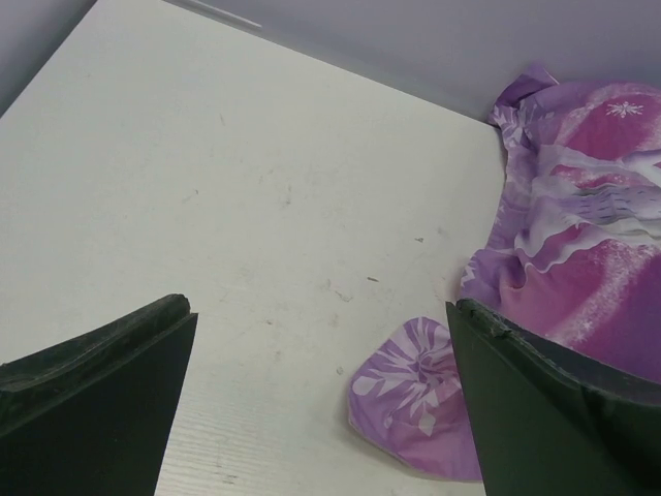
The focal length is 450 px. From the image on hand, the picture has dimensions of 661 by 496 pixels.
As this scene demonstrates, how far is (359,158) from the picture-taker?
568 millimetres

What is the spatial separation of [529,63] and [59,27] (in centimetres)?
63.2

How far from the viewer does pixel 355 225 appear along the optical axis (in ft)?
1.657

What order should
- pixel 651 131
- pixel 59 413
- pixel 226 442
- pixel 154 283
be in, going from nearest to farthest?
1. pixel 59 413
2. pixel 226 442
3. pixel 154 283
4. pixel 651 131

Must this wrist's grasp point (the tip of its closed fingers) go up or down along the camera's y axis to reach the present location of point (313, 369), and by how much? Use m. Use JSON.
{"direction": "down", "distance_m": 0.089}

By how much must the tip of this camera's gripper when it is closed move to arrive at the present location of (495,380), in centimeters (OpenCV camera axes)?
(4.3, 1.3, -4.3)

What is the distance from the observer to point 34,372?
3.21 inches

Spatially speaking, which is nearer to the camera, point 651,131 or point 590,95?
point 651,131

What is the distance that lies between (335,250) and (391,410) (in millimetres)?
174

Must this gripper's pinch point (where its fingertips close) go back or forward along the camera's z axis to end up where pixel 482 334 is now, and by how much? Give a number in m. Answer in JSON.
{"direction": "back", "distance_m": 0.033}

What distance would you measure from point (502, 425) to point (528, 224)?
433mm

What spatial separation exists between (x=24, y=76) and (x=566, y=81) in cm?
72.6

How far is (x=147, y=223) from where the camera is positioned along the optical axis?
1.378 ft

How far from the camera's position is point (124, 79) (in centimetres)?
50.8

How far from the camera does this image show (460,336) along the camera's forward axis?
0.138 metres

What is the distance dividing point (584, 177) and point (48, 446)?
0.513 metres

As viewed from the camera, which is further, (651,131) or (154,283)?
(651,131)

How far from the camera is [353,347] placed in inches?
16.57

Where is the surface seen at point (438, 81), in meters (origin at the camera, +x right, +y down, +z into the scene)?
(0.171, -0.264, 0.708)

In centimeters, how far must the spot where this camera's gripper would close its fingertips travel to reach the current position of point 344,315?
29.2

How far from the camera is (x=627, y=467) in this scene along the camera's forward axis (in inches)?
2.28

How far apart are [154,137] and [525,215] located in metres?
0.441

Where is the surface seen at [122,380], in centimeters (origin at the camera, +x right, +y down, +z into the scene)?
(-4.7, 3.0, 10.1)

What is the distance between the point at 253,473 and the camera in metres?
0.335

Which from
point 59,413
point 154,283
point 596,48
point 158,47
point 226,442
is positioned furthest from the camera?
point 596,48

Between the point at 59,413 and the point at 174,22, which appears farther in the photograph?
the point at 174,22

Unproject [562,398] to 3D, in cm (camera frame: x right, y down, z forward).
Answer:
(3.9, 2.5, 7.4)
